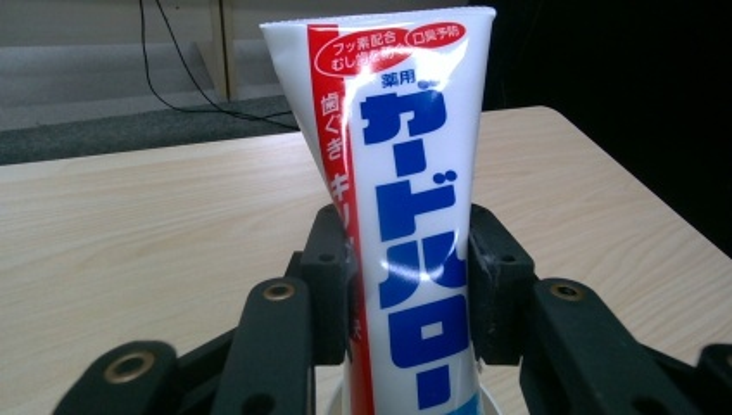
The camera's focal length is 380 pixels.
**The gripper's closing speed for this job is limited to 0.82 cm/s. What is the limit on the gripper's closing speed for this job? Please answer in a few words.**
0.82 cm/s

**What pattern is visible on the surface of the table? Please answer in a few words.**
A light wood grain

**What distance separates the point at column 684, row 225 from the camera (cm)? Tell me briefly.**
It's about 41.3 centimetres away.

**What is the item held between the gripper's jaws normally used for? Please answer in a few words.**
Cleaning teeth

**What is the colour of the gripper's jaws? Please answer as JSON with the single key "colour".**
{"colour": "black"}

